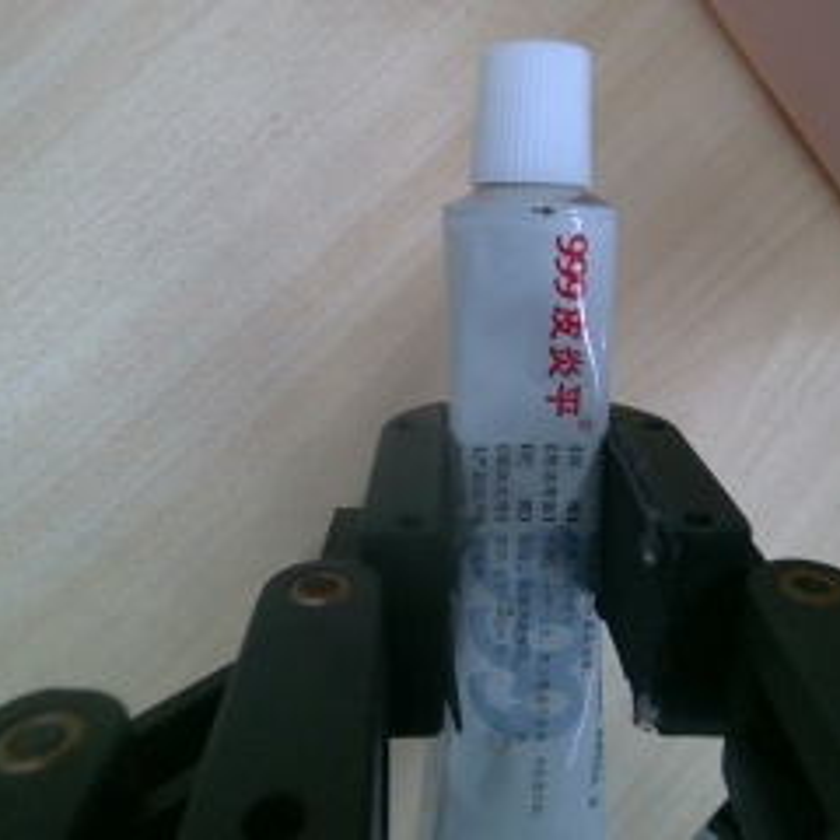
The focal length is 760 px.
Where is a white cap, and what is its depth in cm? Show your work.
Location: (533, 106)
Edge pixels: (476, 110), (588, 114)
Size in pixels = √((588 - 476)² + (114 - 110)²) = 112 px
Real size ≈ 1.4 cm
Depth = focal length × real size / size in pixels = 760 × 1.4 / 112 = 9.5 cm
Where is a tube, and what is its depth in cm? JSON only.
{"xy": [533, 372], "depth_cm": 9.4}
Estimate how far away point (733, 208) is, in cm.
16.1
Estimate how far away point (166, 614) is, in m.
0.14
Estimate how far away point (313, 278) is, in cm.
14.0
